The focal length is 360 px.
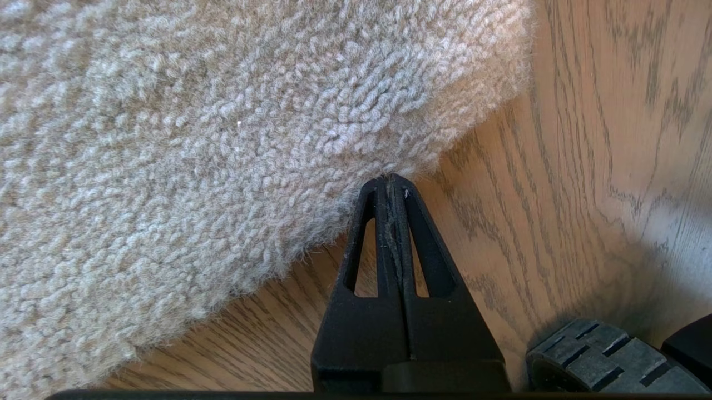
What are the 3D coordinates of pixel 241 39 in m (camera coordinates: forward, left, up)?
(0.103, 0.033, 0.049)

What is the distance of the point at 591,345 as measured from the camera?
0.248 m

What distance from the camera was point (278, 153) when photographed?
0.403ft

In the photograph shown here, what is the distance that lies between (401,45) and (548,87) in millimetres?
91

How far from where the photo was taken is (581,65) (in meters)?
0.171

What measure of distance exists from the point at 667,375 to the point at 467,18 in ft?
0.797

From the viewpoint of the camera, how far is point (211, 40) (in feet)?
0.329

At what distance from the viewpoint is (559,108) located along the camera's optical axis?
175mm

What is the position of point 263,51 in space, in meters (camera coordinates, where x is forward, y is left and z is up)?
(0.107, 0.027, 0.047)

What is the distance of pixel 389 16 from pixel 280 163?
6.1cm

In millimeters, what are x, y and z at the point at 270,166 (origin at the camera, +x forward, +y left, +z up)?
(124, 29, 14)

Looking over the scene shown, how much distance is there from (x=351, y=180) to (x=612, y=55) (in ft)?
0.491

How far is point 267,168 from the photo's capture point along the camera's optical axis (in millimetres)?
123

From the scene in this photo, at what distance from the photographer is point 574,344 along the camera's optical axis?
25.5 cm

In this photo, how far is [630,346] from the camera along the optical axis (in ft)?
0.778

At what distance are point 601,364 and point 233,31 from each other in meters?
0.281

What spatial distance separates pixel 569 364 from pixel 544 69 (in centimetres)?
19.8

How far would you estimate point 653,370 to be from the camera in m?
0.221
